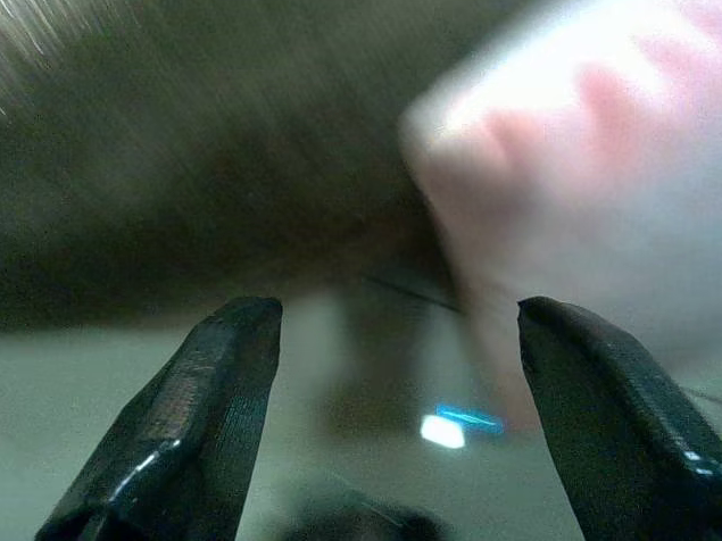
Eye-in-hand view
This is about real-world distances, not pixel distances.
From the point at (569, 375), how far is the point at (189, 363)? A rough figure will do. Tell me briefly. 0.06 m or so.
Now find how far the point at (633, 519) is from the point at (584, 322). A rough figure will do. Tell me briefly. approx 0.03 m
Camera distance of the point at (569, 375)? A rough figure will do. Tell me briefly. About 0.08 m from the camera.
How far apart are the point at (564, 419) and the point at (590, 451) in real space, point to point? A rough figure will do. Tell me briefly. Somewhere around 0.01 m.
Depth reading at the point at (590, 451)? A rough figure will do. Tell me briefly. Somewhere near 0.07 m.
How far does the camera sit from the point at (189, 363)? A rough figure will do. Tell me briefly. That's 0.07 m.
